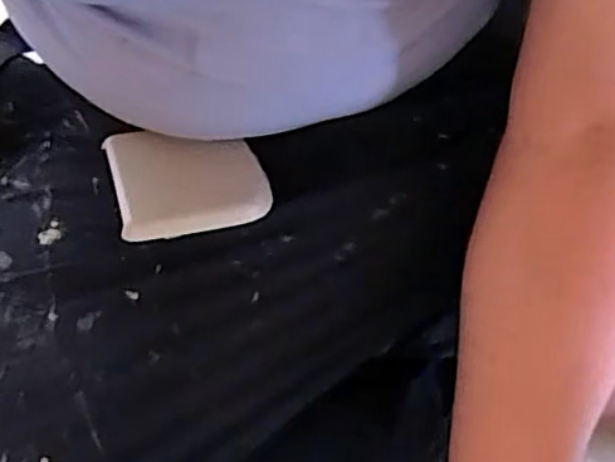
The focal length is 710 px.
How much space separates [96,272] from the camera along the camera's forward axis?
0.41 m

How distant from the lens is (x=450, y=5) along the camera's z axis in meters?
0.38

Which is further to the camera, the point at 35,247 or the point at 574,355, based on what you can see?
the point at 35,247

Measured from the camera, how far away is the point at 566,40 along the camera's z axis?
12.62 inches

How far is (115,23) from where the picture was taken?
1.124 ft

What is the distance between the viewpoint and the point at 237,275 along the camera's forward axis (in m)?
0.40

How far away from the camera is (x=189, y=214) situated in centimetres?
38.3

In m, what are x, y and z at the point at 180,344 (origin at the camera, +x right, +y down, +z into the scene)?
(-0.069, 0.062, 0.389)

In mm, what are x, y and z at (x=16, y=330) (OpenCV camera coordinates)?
(-157, 54, 393)

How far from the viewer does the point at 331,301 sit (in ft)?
1.32

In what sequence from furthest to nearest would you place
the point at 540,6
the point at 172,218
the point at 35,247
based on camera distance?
the point at 35,247, the point at 172,218, the point at 540,6

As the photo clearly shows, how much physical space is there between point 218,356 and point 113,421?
0.202 ft

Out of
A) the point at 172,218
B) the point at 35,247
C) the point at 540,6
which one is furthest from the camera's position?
the point at 35,247

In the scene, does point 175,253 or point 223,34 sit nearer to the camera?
point 223,34

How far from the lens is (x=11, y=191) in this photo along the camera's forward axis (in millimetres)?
452

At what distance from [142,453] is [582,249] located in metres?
0.24

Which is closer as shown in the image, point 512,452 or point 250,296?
point 512,452

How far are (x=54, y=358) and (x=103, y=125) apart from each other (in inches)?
5.79

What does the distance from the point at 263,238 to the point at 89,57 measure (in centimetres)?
13.5

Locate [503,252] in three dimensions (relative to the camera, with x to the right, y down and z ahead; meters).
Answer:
(0.103, 0.011, 0.365)

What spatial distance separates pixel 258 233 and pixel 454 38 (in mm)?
160

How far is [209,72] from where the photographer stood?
36.1 centimetres

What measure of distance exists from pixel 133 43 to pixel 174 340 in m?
0.16
